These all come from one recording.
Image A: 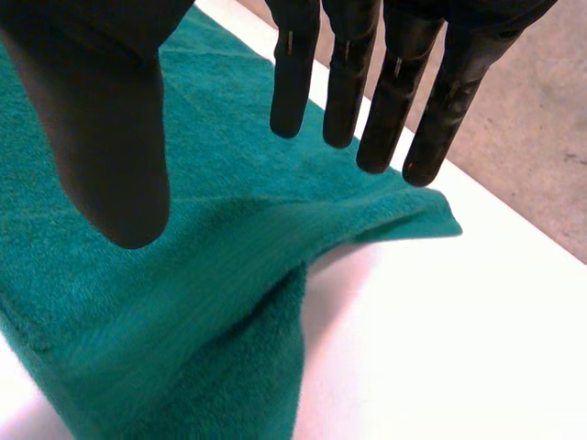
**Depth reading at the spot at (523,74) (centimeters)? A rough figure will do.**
52

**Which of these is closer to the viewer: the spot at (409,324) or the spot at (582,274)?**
spot at (409,324)

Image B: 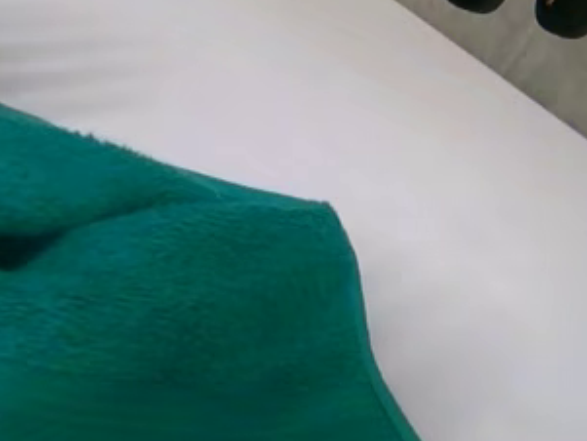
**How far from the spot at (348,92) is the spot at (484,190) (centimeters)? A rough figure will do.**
11

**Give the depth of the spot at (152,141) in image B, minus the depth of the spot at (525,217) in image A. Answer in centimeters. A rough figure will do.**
-17

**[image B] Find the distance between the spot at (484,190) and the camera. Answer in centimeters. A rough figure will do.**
49

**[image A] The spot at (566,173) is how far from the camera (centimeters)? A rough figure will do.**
53

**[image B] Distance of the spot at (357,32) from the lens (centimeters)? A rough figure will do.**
61

